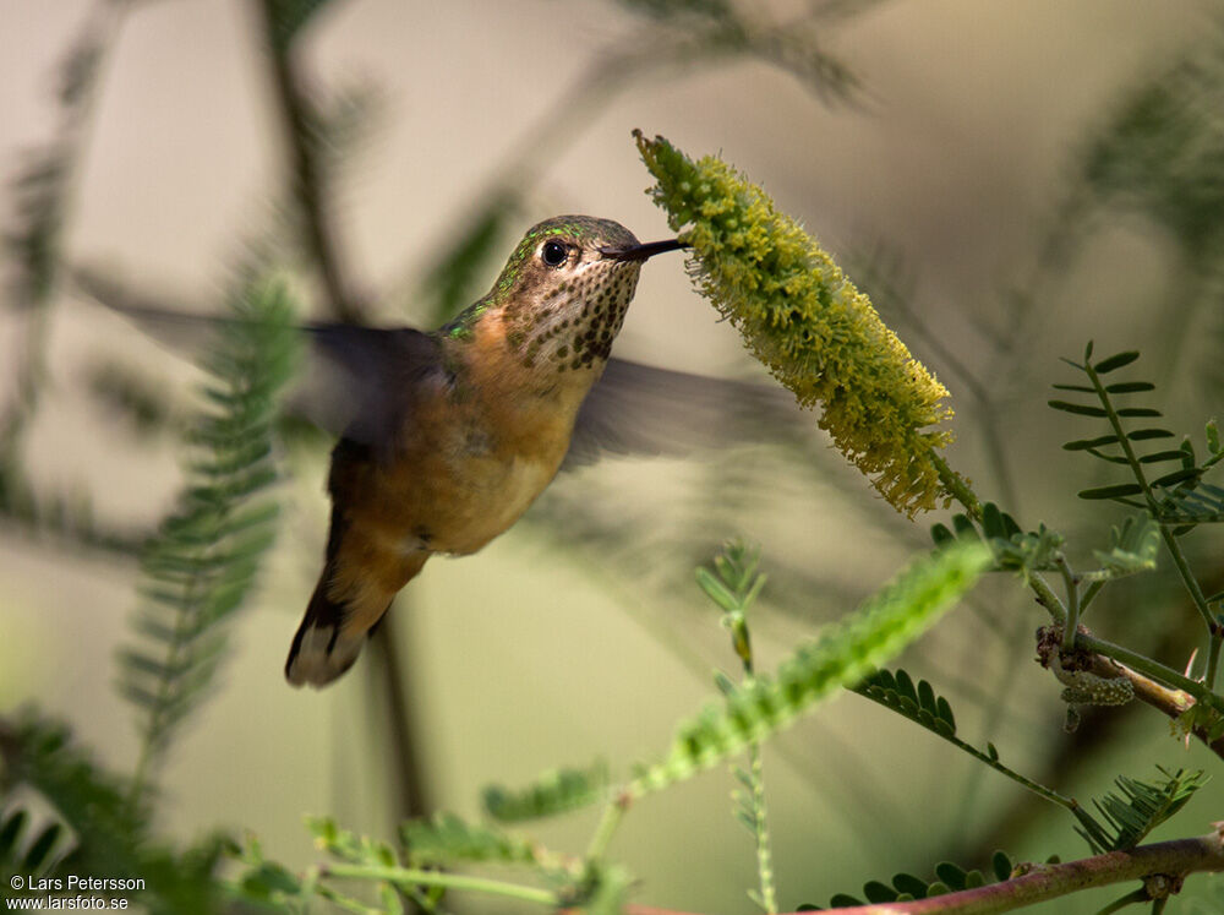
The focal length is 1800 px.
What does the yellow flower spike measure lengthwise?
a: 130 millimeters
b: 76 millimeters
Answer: b
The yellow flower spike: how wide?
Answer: 19 millimeters
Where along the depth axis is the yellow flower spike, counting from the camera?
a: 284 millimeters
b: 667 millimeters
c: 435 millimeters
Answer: a
